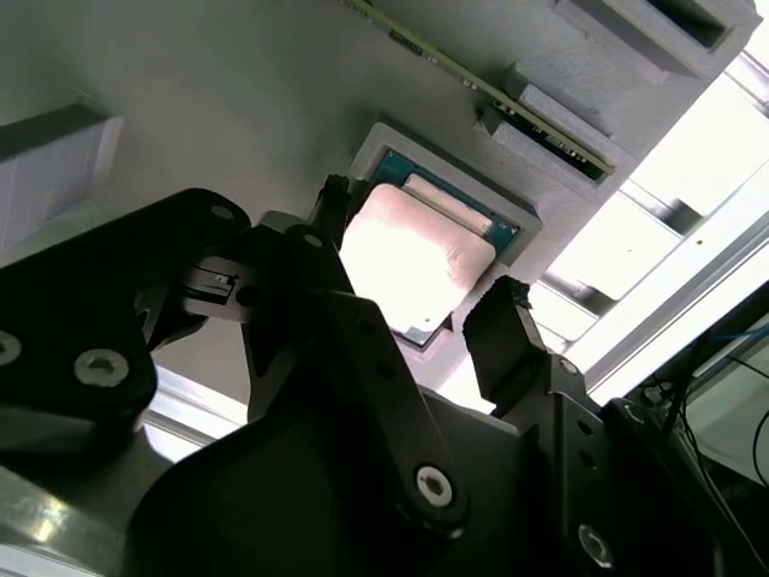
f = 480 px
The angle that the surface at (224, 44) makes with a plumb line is 90 degrees.
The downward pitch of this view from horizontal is 58 degrees.
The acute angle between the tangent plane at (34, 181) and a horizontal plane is 88 degrees.
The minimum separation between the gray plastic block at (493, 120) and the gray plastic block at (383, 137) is 0.5in.
